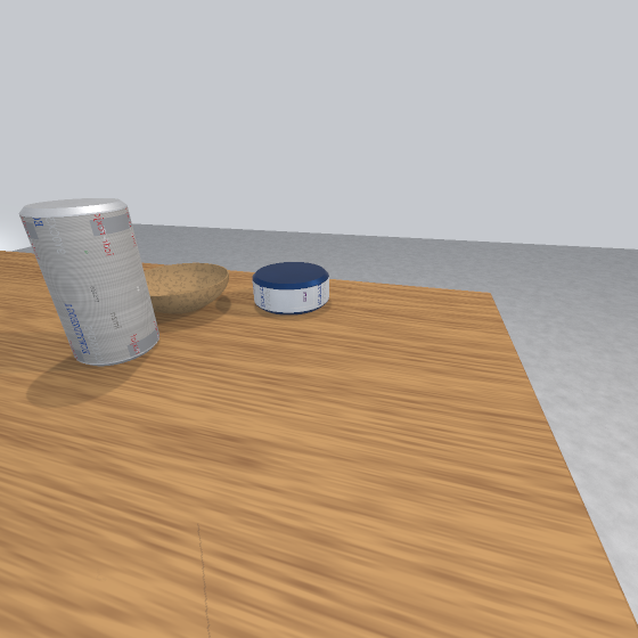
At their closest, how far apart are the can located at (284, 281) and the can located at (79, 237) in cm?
10.1
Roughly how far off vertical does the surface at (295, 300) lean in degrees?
0
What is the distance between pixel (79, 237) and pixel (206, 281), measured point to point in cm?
18.4
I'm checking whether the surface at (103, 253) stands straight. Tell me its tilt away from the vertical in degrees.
0
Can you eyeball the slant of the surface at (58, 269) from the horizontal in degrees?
90
